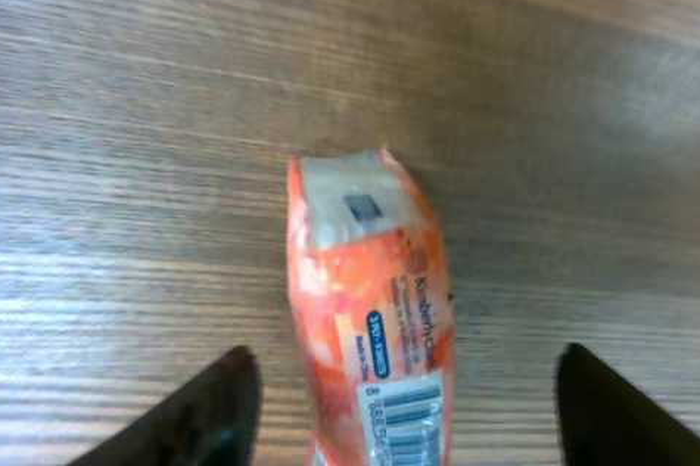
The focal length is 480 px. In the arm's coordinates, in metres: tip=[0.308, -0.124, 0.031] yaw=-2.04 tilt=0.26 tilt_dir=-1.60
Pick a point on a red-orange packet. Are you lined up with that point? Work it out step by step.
Red-orange packet: pixel (369, 269)
Going straight down, the gripper lands at: (405, 370)
Gap right in the image ~ -0.005 m
Gap up in the image ~ 0.022 m
Image right, in the arm's axes = (cos(yaw), sin(yaw)) = (cos(-2.04), sin(-2.04)) = (-0.452, -0.892)
Image up, in the arm's axes = (-sin(yaw), cos(yaw)) = (0.892, -0.452)
Move = gap right * image right + gap up * image up = -0.005 * (-0.452, -0.892) + 0.022 * (0.892, -0.452) = (0.022, -0.005) m
Target = tip + move = (0.308, -0.124) + (0.022, -0.005) = (0.330, -0.129) m
Distance to move = sqrt(0.022**2 + (-0.005)**2) = 0.023 m
Lined up (within 0.02 m)? 0.023 >= 0.02, so no
